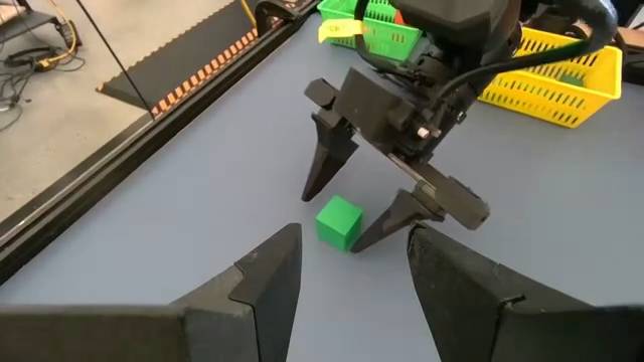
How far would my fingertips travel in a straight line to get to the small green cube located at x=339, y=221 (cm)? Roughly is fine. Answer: about 16 cm
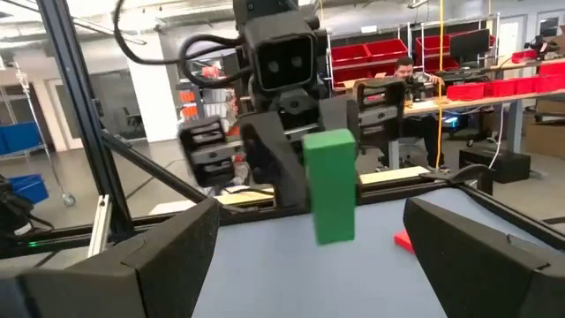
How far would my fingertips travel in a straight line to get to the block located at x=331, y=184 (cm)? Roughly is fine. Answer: about 5 cm
